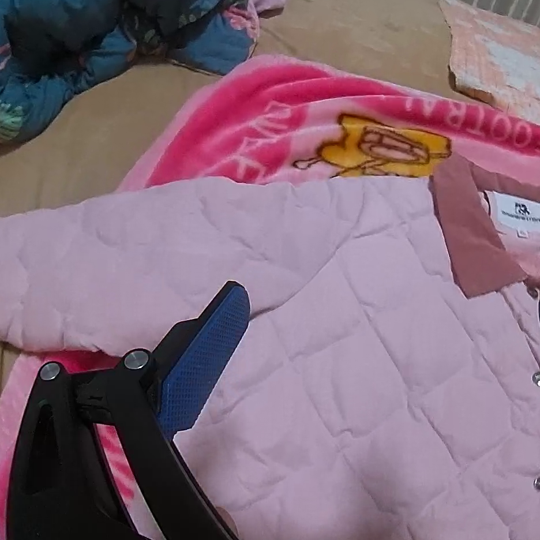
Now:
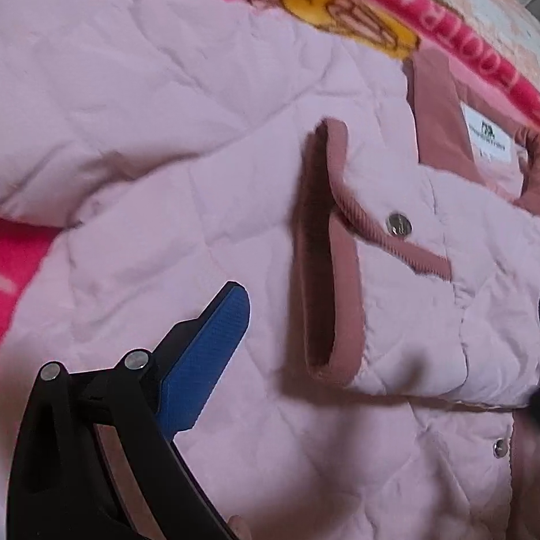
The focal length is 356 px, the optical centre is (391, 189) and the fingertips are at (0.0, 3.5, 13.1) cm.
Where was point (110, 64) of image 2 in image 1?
[202, 258]
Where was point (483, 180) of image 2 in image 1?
[517, 261]
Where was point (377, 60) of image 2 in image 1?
[403, 187]
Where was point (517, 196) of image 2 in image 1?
out of view
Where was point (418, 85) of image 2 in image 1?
[440, 199]
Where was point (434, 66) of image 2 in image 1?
[452, 176]
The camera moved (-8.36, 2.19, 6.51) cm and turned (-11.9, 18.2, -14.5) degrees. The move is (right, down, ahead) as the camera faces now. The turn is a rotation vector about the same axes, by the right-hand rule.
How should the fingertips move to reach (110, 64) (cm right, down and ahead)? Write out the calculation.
In image 1: (202, 258)
Lens distortion: too large to triangulate
Depth by eye: about 12.6 cm
Right of the camera: about -13.8 cm
Down from the camera: about -6.1 cm
From the fingertips = (right, down, depth) - fingertips = (-13.8, -6.1, 12.6) - (0.0, 3.5, 13.1) = (-13.8, -9.6, -0.5) cm
Is that point where the fingertips would close? no
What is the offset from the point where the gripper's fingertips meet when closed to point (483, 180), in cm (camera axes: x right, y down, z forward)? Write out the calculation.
In image 1: (517, 261)
Lens distortion: small
Corrected for the turn = (517, 261) rotated by (11.9, -18.2, 14.5) degrees = (387, 198)
Shift in x = 387 - 483 = -96 px
Pixels from centre = 387 - 391 = -4 px
Depth = (focal length * move right - pixels from centre * move ahead) / shift = (356 * (-8.36) - (-4) * 6.51) / (-96) = (-2976.16 - (-26.04)) / (-96) = -2950.12 / (-96) = 30.7 cm
Right of the camera: about 8.1 cm
Down from the camera: about -0.8 cm
From the fingertips = (right, down, depth) - fingertips = (8.1, -0.8, 30.7) - (0.0, 3.5, 13.1) = (8.1, -4.3, 17.6) cm
Is that point where the fingertips would close? no
